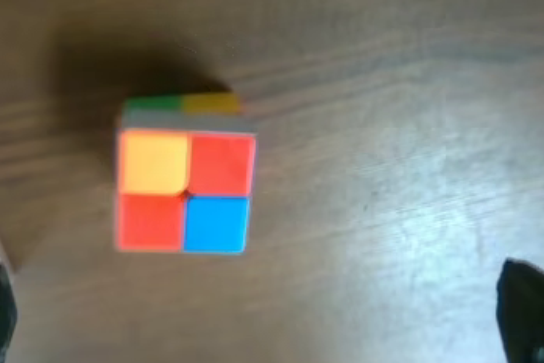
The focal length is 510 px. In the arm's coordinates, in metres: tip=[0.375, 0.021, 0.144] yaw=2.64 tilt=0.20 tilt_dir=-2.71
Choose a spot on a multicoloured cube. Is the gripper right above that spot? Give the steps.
Multicoloured cube: pixel (186, 133)
Spot straight below the gripper: (212, 133)
Error right in the image: about -0.009 m
Error up in the image: about 0.001 m
Image right, in the arm's axes = (cos(yaw), sin(yaw)) = (cos(2.64), sin(2.64)) = (-0.877, 0.481)
Image up, in the arm's axes = (-sin(yaw), cos(yaw)) = (-0.481, -0.877)
Move = error right * image right + error up * image up = -0.009 * (-0.877, 0.481) + 0.001 * (-0.481, -0.877) = (0.007, -0.005) m
Target = tip + move = (0.375, 0.021) + (0.007, -0.005) = (0.382, 0.016) m
Distance to move = sqrt(0.007^2 + (-0.005)^2) = 0.009 m
Lined up (within 0.02 m)? 0.009 < 0.02, so yes
